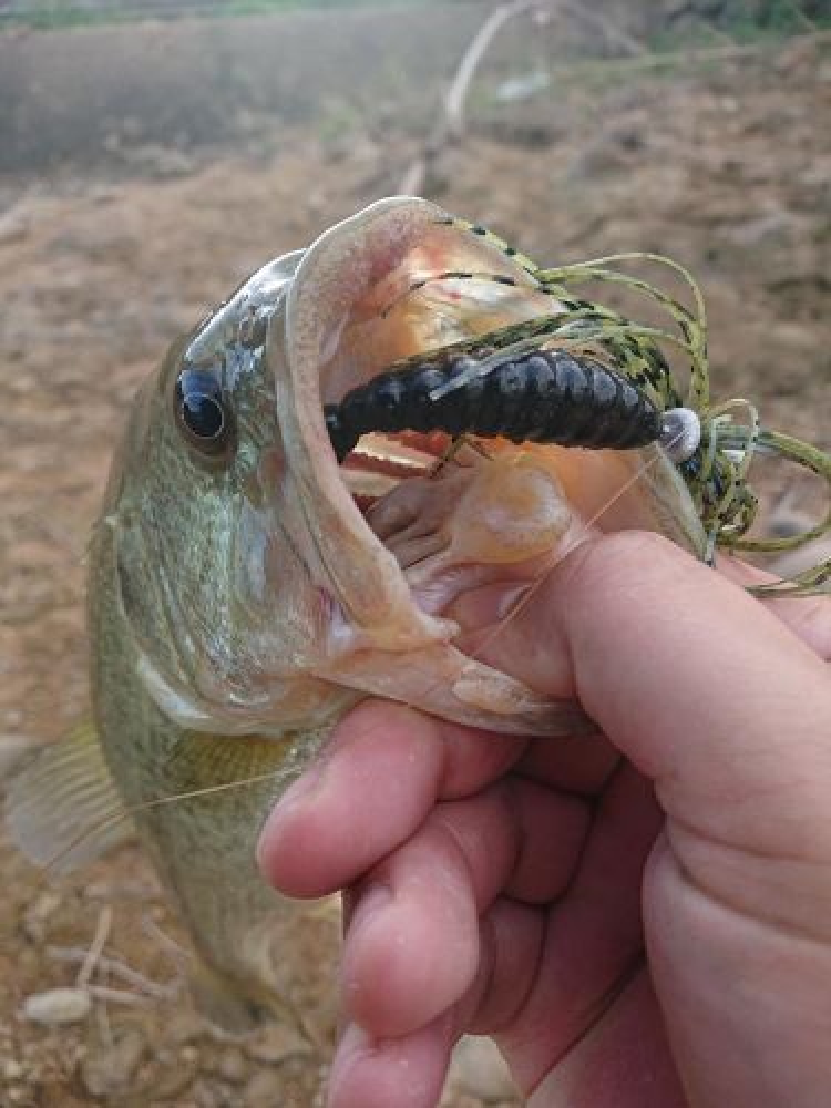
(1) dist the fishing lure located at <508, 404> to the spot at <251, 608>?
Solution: 7.9 centimeters
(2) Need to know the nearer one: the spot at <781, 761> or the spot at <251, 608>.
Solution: the spot at <781, 761>
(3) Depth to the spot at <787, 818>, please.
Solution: 31.6 centimeters
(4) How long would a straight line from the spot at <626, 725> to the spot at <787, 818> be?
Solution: 3.5 centimeters
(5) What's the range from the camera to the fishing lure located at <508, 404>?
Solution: 32.8 centimeters
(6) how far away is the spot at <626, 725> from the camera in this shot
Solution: 33.7 centimeters
